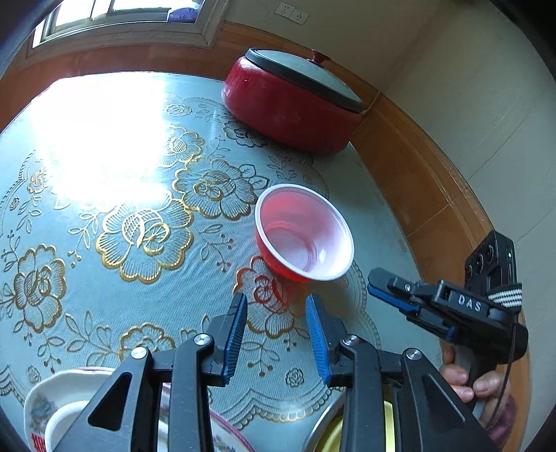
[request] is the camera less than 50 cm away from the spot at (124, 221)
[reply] yes
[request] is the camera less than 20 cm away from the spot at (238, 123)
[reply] no
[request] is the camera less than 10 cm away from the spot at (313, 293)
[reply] no
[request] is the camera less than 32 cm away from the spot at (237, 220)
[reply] yes
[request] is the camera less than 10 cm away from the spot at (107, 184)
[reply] no
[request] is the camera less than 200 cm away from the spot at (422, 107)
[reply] yes
